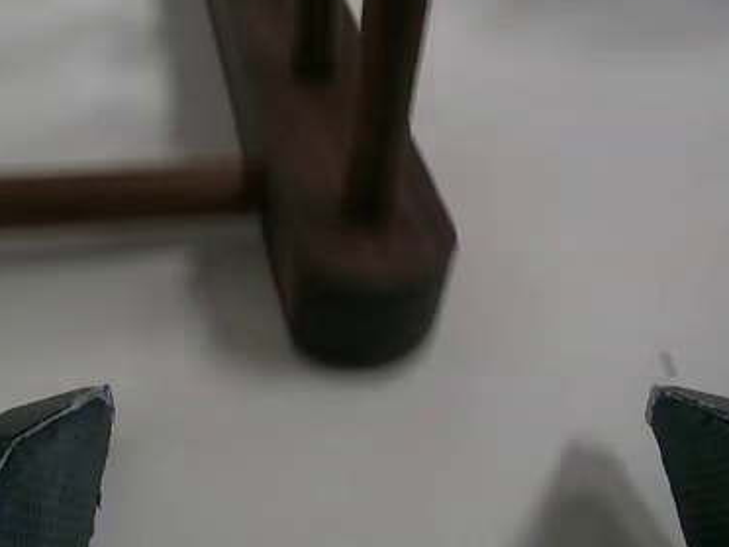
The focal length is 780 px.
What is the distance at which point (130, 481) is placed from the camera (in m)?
0.098

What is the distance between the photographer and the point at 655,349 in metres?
0.127

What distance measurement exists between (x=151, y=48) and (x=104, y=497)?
11.9 centimetres

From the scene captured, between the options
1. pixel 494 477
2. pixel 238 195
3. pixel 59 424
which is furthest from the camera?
pixel 238 195

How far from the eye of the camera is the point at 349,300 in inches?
4.32

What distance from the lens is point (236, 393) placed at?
0.112 meters

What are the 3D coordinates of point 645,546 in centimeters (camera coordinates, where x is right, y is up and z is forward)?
(3.7, -3.6, 10.2)

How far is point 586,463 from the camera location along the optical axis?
0.362ft

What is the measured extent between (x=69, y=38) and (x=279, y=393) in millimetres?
115

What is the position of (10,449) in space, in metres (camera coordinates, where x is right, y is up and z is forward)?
(-0.033, -0.017, 0.069)

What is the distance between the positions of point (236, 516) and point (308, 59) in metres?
0.081

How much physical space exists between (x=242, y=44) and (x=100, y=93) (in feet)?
0.120

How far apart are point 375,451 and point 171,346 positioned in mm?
35

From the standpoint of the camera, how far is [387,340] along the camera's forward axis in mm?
116

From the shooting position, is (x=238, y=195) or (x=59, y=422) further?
(x=238, y=195)

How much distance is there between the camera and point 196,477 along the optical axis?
100 millimetres

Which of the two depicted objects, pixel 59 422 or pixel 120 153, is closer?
pixel 59 422

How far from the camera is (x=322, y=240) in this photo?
11.1 centimetres

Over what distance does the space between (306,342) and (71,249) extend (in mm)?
45

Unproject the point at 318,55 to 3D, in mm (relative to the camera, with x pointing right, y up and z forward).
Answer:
(-8, 38, 138)

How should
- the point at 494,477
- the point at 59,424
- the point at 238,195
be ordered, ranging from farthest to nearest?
the point at 238,195, the point at 494,477, the point at 59,424

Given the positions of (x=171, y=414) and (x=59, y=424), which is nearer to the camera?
(x=59, y=424)

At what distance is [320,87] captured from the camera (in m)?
0.140
